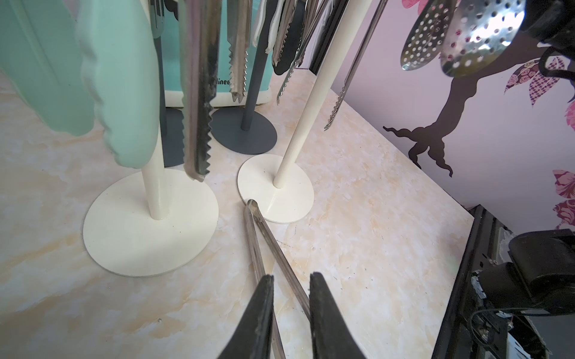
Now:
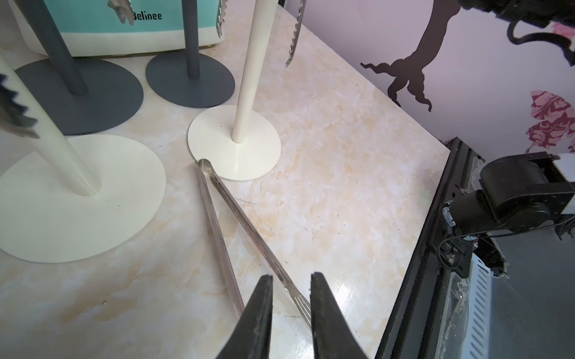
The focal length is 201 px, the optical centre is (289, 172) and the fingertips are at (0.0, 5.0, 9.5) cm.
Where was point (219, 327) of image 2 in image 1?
out of view
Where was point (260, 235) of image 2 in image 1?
[296, 276]
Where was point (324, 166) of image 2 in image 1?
[352, 218]
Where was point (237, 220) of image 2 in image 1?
[275, 260]
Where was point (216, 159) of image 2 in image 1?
[260, 201]
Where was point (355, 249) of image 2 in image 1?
[383, 308]
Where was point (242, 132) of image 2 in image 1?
[283, 178]
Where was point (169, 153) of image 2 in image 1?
[222, 190]
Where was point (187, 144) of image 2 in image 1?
[237, 185]
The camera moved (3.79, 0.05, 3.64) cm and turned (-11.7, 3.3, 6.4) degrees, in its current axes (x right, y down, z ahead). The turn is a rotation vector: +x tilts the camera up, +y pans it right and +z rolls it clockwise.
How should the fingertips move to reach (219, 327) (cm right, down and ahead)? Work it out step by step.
Same point in image 1: out of view, so can't triangulate
Depth: about 19.2 cm
Right of the camera: about -6.8 cm
Down from the camera: about 14.0 cm
From the fingertips = (right, down, depth) - fingertips = (-6.8, 14.0, 19.2) - (0.0, 5.0, 9.5) = (-6.8, 9.0, 9.7) cm
If I closed now, would that point be between the fingertips? no
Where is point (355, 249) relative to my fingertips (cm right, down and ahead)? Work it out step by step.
Same point in image 1: (383, 308)
Lens distortion: small
Without the rotation = (383, 308) rotated by (11.7, -3.3, -6.4) degrees = (371, 244)
Shift in x = 371 - 355 = 16 px
Pixels from centre = 371 - 289 = 82 px
Depth = (focal length * move right - pixels from centre * move ahead) / shift = (201 * 3.79 - 82 * 3.64) / 16 = (761.79 - 298.48) / 16 = 463.31 / 16 = 29.0 cm
Right of the camera: about 9.5 cm
Down from the camera: about 10.5 cm
From the fingertips = (right, down, depth) - fingertips = (9.5, 10.5, 29.0) - (0.0, 5.0, 9.5) = (9.5, 5.5, 19.5) cm
If I closed now, would that point be between the fingertips? no
